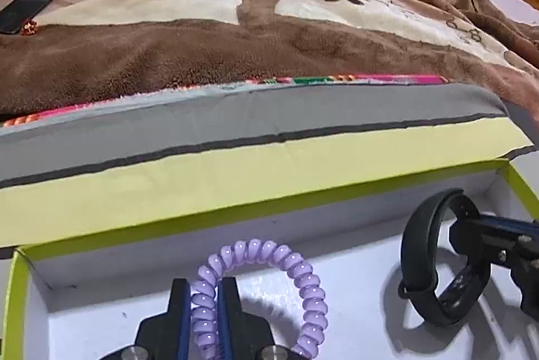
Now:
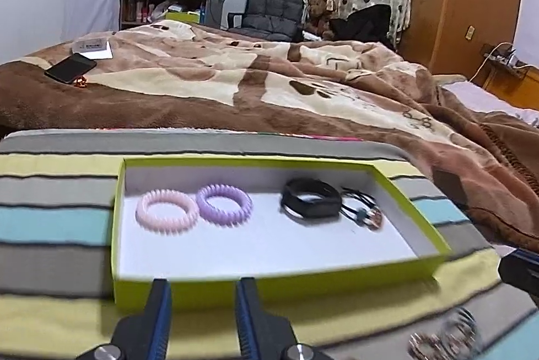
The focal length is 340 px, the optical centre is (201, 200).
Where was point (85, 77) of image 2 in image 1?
[36, 20]
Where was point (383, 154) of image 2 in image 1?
[478, 106]
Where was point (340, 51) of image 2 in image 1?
out of view
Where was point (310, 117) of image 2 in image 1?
[345, 33]
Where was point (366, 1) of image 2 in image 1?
out of view
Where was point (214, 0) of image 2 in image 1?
out of view
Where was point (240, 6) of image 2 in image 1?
out of view
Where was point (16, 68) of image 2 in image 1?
out of view
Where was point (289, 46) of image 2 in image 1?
out of view
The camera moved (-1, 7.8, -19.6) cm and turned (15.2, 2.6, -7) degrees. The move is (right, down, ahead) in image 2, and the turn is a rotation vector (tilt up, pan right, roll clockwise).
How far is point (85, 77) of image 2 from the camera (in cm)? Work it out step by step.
Same point in image 1: (36, 20)
Lens distortion: too large to triangulate
Estimated depth ≈ 78.1 cm
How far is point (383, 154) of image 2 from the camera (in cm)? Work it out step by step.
Same point in image 1: (478, 106)
Lens distortion: too large to triangulate
Estimated depth ≈ 46.2 cm
